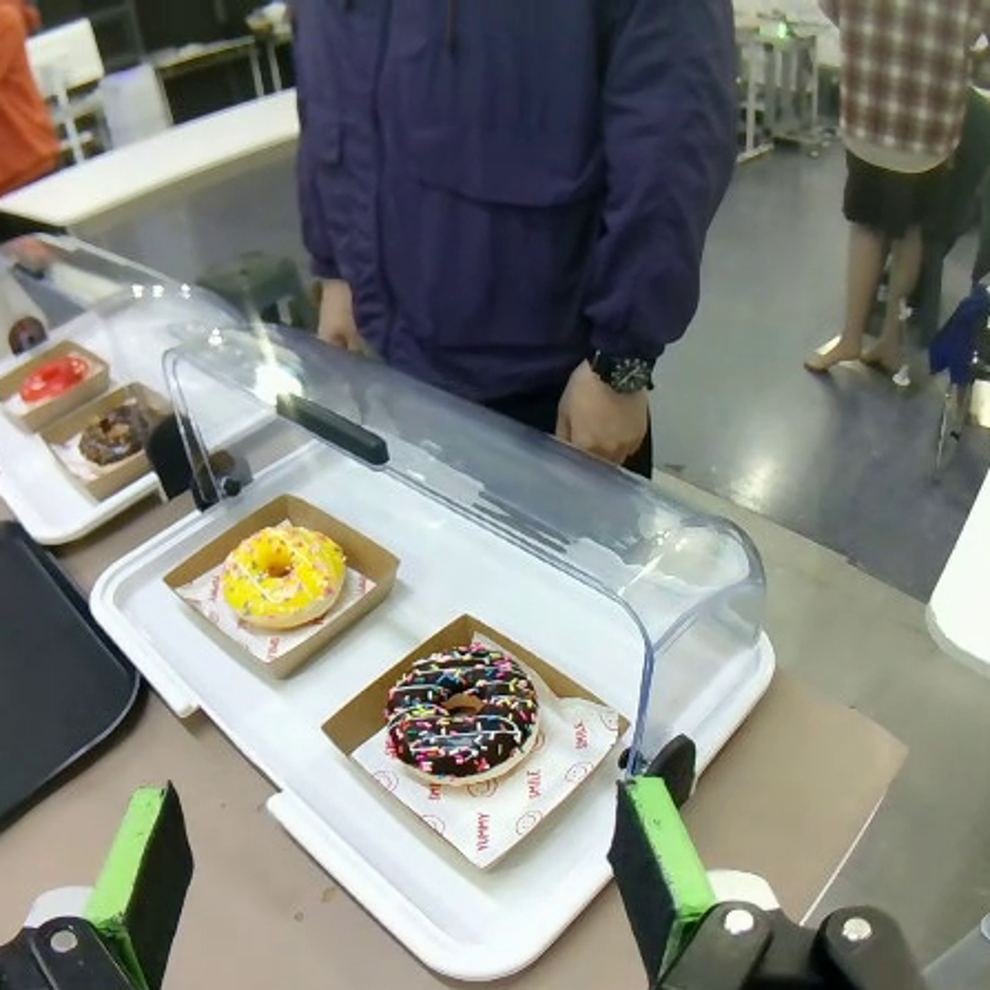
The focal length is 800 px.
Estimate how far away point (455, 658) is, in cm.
50.3
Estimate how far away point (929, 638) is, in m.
1.54
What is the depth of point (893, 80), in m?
1.65
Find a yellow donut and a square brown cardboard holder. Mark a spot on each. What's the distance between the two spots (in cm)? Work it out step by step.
Yellow donut: pixel (284, 574), depth ≈ 60.3 cm
Square brown cardboard holder: pixel (364, 552), depth ≈ 60.6 cm
Difference in the image plane ≈ 6.4 cm
Depth difference = 60.6 - 60.3 = 0.3 cm
Total distance = √(difference in the image plane² + depth difference²) = √(6.4² + 0.3²) = 6.4 cm
